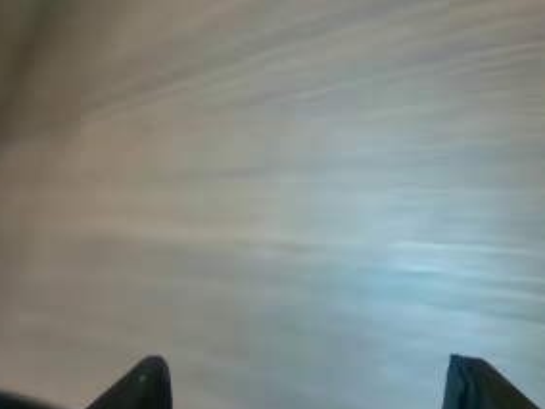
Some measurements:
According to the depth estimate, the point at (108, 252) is 49.3 cm from the camera.
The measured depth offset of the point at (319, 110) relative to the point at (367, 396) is 8.8 cm.
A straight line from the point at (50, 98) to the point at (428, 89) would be 52.1 cm long.
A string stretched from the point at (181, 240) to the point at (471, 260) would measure 21.8 cm.
